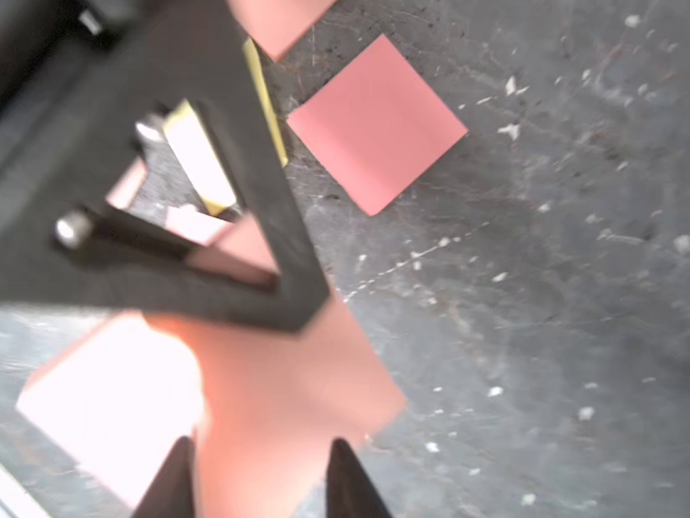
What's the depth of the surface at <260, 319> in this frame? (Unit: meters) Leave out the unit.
0.103
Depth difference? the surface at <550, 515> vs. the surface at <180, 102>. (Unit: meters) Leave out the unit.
0.221
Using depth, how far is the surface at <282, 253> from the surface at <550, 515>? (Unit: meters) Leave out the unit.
0.267
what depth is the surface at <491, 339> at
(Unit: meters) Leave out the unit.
0.275
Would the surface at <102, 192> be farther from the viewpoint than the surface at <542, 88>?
No.
